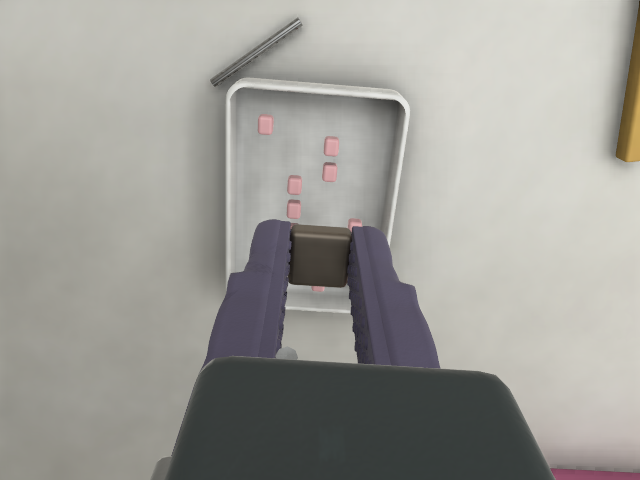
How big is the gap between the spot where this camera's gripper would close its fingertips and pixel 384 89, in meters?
0.15

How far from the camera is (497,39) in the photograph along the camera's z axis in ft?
0.91

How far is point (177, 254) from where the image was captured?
33.4 cm

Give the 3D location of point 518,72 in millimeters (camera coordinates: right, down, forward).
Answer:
(114, -96, 286)

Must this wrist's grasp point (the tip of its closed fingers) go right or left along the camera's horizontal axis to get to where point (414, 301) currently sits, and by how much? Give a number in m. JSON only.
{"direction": "right", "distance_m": 0.024}

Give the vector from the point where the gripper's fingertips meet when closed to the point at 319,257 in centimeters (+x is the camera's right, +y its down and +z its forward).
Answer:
(0.0, 0.4, -0.7)

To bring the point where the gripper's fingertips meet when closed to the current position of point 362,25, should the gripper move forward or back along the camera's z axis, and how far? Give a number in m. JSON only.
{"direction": "forward", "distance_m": 0.107}

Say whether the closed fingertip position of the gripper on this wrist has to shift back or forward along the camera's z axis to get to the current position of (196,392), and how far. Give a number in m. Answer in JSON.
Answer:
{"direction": "back", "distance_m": 0.123}

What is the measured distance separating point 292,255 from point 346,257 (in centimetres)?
1.7

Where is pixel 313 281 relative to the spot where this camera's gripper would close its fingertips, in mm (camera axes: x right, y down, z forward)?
(-2, 12, -3)

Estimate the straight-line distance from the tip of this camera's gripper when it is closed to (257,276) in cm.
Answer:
4.5

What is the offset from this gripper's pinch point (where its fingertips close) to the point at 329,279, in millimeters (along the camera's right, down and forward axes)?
(3, 11, -4)

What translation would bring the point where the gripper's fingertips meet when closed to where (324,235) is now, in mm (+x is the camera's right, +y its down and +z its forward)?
(2, -3, -10)

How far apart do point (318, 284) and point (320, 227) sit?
1.9cm

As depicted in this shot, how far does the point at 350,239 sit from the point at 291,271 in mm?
22

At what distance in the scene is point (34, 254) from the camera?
0.33m

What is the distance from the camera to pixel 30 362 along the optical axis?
0.37 m

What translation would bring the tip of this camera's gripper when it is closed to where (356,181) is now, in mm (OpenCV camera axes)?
(23, -38, 141)

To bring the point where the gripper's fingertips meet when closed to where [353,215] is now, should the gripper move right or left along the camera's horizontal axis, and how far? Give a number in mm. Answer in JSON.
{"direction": "right", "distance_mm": 22}

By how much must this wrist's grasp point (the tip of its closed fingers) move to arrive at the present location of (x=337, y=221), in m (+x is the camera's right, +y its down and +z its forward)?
(0.011, -0.014, 0.153)
